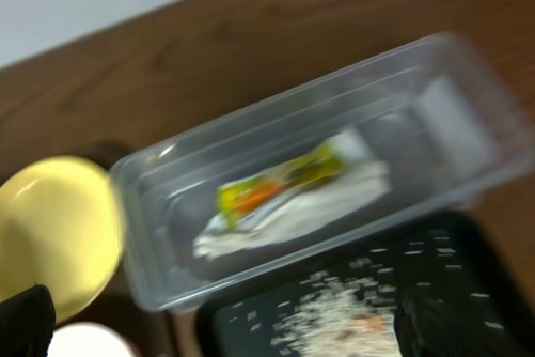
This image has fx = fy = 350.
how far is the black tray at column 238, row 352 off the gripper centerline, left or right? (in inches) right 0.7 in
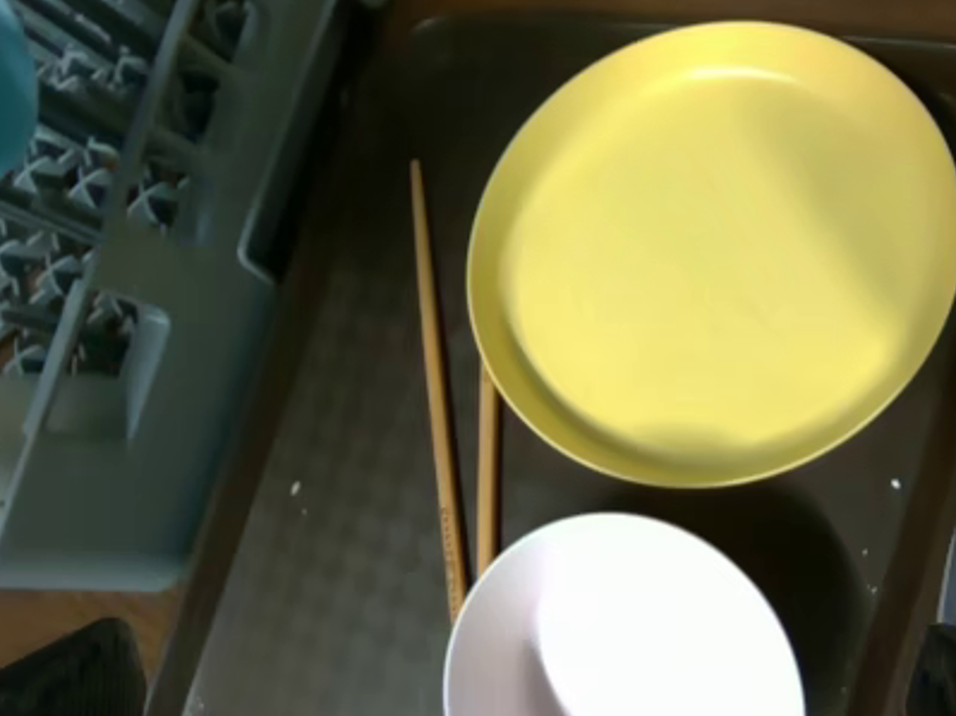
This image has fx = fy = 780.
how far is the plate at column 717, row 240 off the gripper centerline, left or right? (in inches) right 3.1 in
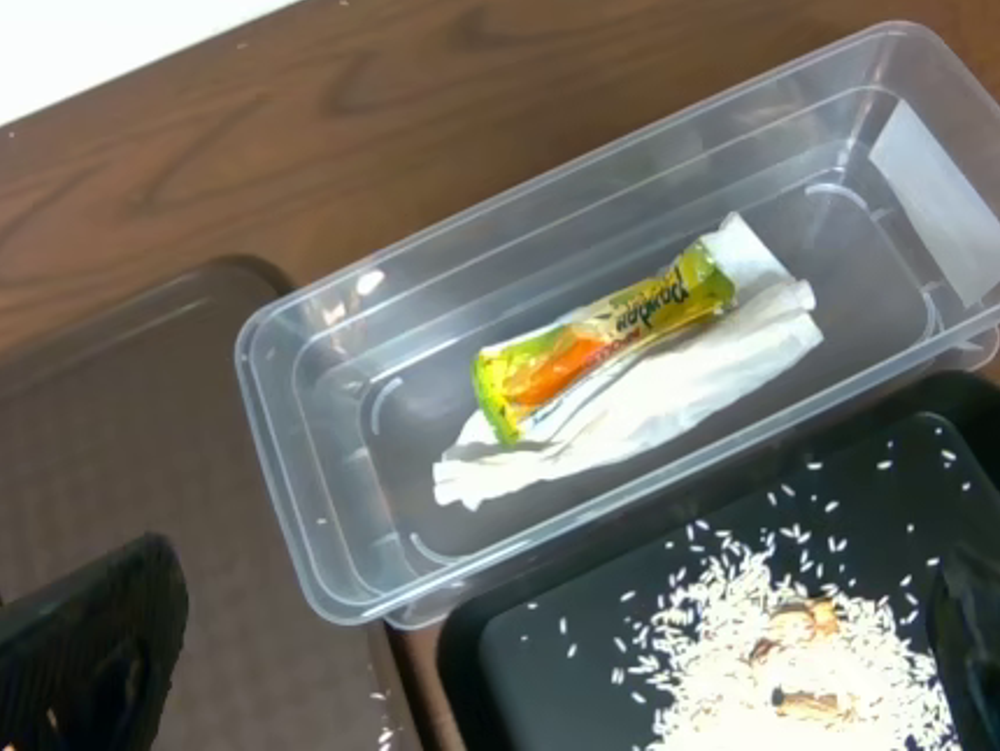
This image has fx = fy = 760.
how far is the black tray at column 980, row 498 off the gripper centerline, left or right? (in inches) right 7.8 in
